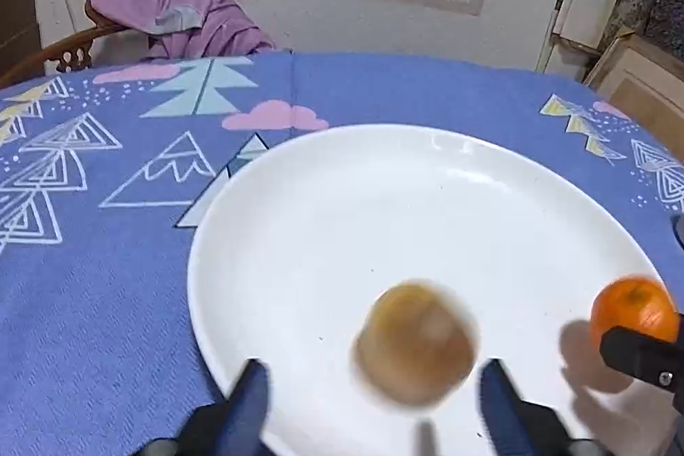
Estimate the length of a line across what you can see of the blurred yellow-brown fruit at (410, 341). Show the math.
Real size: about 4.3 cm
Endpoints: (368, 315), (466, 377)
Apparent size = sqrt((466 - 368)^2 + (377 - 315)^2) = 116 px
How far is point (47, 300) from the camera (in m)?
0.175
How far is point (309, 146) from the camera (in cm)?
24.6
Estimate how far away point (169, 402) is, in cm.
15.6
